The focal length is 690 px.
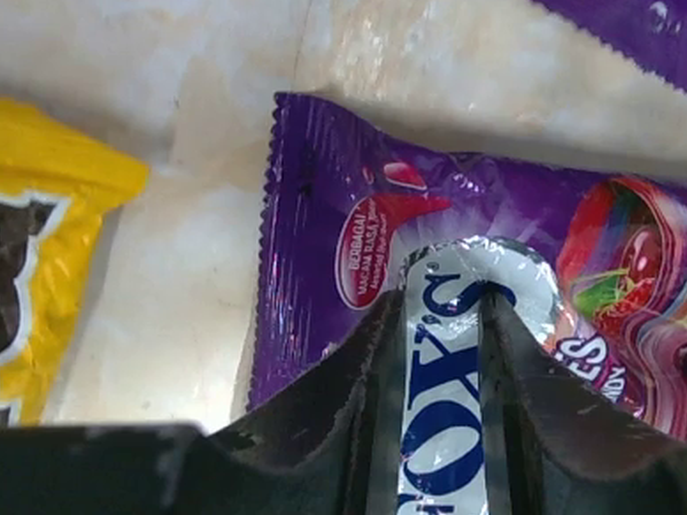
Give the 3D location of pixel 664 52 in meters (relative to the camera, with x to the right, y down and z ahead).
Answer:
(0.064, -0.041, 0.128)

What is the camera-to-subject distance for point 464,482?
0.15m

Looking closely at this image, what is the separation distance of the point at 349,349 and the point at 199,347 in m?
0.05

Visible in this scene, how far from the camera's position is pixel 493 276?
14.0 centimetres

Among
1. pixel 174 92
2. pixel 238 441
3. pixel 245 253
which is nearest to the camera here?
pixel 238 441

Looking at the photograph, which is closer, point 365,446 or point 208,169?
point 365,446

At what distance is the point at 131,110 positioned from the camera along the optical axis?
4.82 inches

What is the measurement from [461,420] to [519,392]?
2.49 inches

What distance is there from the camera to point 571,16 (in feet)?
0.37

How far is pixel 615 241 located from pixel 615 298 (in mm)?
15

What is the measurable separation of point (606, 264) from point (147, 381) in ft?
0.33

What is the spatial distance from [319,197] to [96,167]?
0.04 meters

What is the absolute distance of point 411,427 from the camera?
0.15 metres

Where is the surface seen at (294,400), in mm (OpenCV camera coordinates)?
(-6, 18, 91)

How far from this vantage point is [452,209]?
5.28 inches

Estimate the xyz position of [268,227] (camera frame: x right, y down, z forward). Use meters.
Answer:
(-0.014, -0.006, 0.140)

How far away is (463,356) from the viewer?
145 millimetres

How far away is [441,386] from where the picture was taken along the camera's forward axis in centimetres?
14.7

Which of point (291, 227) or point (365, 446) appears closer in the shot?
point (365, 446)

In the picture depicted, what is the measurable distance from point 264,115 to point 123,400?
6.8 centimetres

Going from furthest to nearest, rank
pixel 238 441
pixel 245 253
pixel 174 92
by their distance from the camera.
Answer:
pixel 245 253 → pixel 174 92 → pixel 238 441

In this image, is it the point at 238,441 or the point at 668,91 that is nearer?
the point at 238,441

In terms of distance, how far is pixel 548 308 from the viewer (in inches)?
5.75
